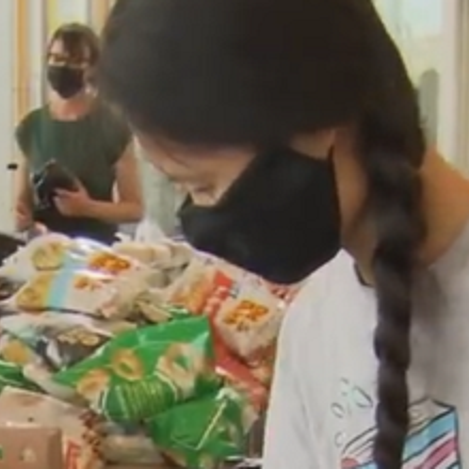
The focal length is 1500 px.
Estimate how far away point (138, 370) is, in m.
1.973
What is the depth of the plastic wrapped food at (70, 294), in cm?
235.5
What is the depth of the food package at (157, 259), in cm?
256.6
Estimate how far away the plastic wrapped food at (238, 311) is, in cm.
222.9
